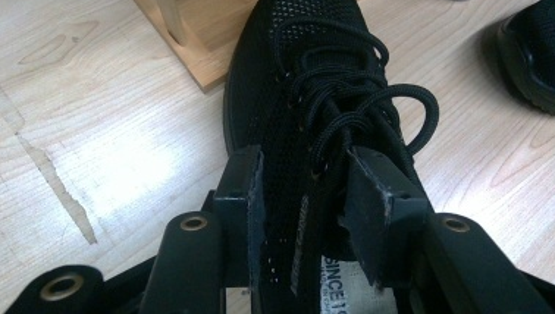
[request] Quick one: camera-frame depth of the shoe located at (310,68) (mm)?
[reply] Around 160 mm.
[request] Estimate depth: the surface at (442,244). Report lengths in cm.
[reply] The camera is 6.5 cm from the surface at (442,244).
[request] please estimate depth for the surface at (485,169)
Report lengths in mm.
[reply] It's about 236 mm away.
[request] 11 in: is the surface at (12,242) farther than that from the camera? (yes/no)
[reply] no
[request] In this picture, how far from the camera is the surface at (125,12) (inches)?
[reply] Estimated at 9.7 in.
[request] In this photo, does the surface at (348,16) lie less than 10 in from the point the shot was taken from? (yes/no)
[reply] yes
